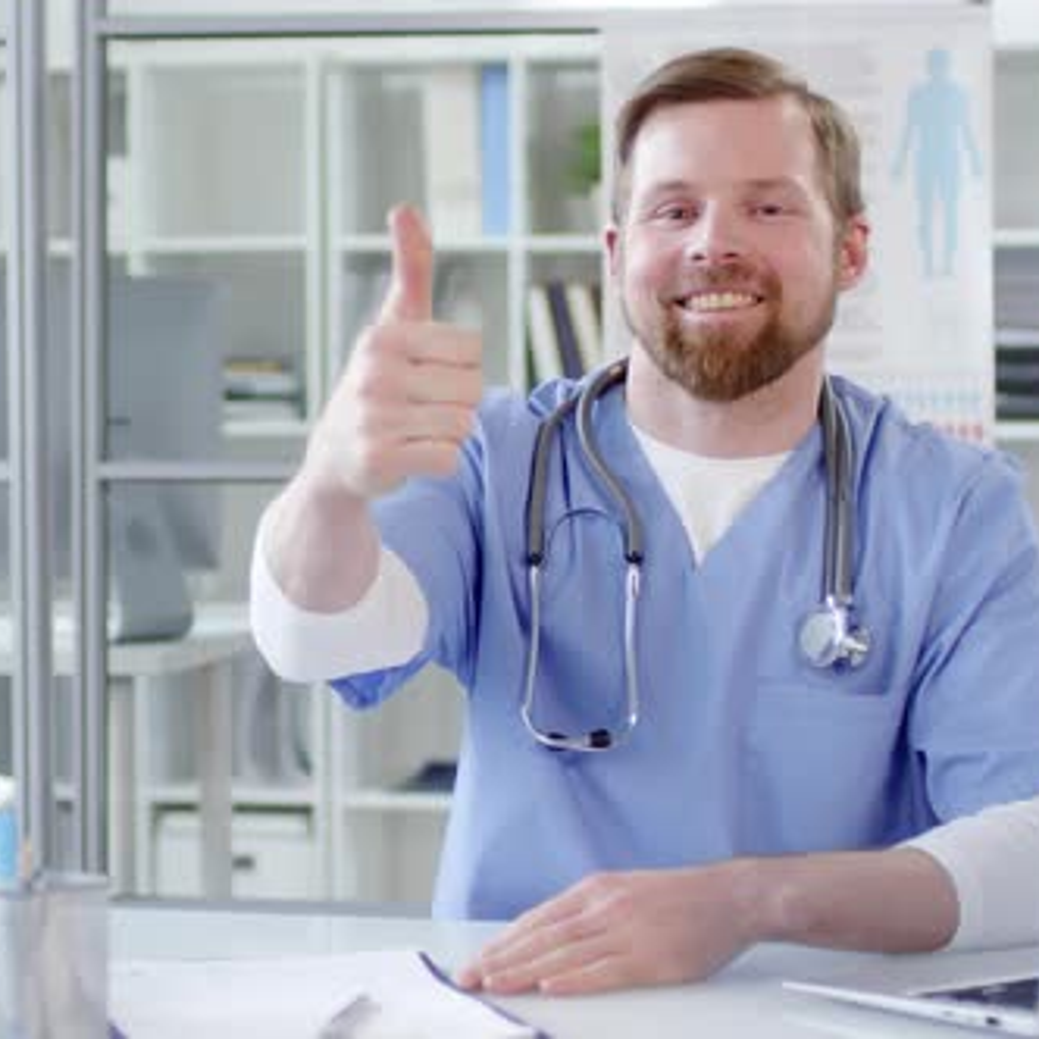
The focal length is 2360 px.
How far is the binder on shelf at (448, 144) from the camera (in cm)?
428.1
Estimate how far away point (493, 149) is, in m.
4.270
